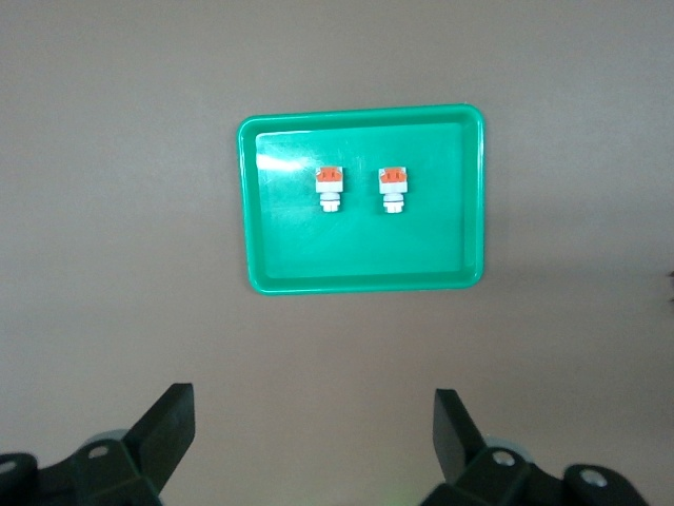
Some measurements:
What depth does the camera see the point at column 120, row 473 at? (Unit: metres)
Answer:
Looks like 0.093 metres.
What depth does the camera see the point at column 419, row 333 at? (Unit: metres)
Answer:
Looks like 0.623 metres.
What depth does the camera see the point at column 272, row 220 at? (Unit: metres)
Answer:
Looks like 0.601 metres.
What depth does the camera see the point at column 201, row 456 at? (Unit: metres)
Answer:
Looks like 0.670 metres.
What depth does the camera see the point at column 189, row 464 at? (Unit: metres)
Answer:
Looks like 0.674 metres.
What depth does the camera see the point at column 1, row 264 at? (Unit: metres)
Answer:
Looks like 0.624 metres.
